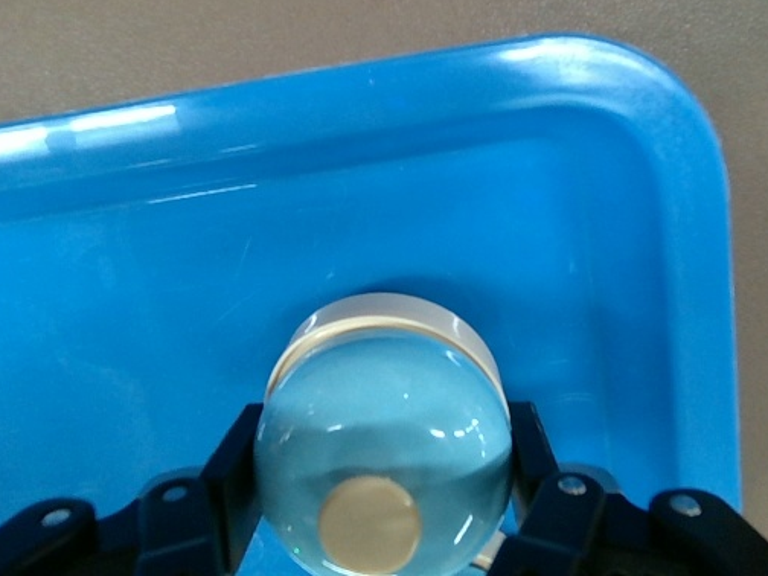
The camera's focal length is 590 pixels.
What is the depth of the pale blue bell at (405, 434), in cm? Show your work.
Real size ≈ 5.4 cm
Edges: (256, 434), (511, 434)
Size in the image = 511 - 256 = 255 px
Depth = focal length · real size / size in the image = 590 · 5.4 / 255 = 12.5 cm
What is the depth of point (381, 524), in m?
0.112
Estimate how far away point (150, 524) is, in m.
0.102
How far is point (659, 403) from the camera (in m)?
0.141
